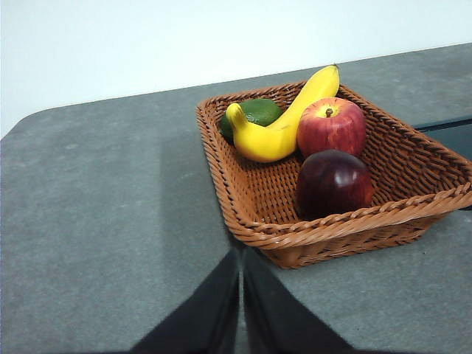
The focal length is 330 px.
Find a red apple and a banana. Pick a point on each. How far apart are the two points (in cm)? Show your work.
Red apple: at (333, 121), depth ≈ 32.6 cm
Banana: at (271, 143), depth ≈ 35.5 cm
Offset across the image ≈ 6.1 cm
Depth offset = 35.5 - 32.6 = 2.9 cm
Straight-line distance = √(offset across the image² + depth offset²) = √(6.1² + 2.9²) = 6.8 cm
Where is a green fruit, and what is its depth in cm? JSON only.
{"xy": [262, 112], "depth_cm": 40.8}
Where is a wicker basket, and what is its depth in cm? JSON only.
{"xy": [422, 180], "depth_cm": 29.0}
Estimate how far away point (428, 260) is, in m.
0.263
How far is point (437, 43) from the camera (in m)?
0.784
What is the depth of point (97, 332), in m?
0.236
